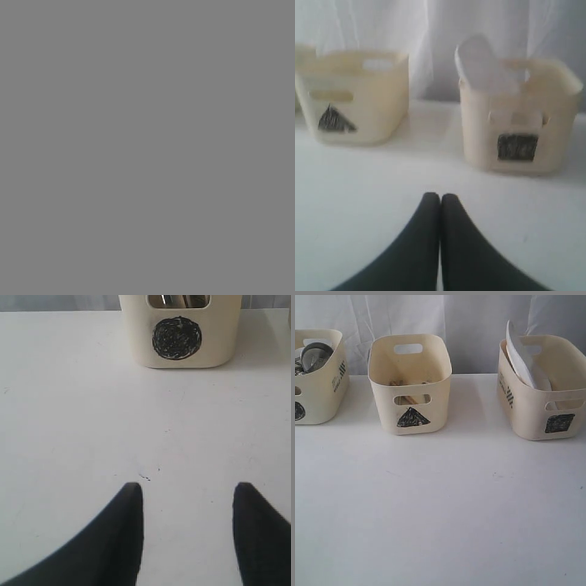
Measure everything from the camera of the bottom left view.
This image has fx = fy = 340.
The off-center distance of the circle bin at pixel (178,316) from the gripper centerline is 8 millimetres to the left.
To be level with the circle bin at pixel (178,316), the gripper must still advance 355 millimetres.
